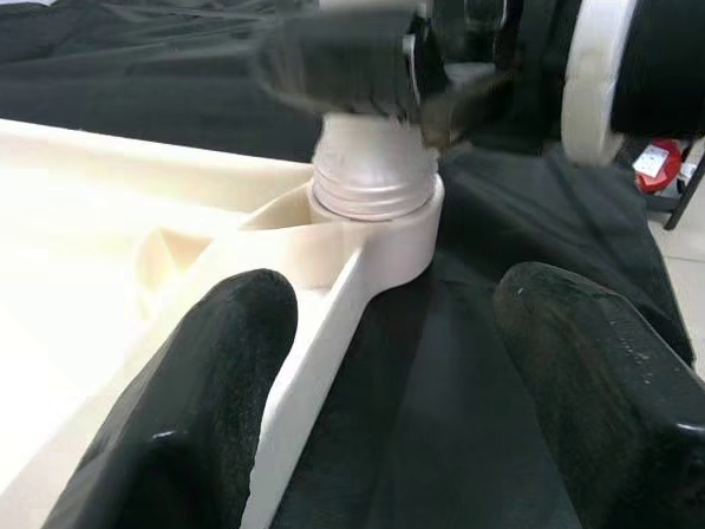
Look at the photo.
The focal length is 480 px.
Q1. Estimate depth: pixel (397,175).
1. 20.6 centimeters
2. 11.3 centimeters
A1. 1. 20.6 centimeters

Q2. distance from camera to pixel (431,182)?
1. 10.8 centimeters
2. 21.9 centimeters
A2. 2. 21.9 centimeters

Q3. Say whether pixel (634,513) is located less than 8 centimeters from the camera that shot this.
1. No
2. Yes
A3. 2. Yes

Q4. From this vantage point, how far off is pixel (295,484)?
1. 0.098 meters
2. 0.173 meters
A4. 2. 0.173 meters

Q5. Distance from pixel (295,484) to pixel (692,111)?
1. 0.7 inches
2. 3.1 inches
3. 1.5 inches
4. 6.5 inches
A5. 4. 6.5 inches

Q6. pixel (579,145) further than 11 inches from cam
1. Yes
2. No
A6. 2. No

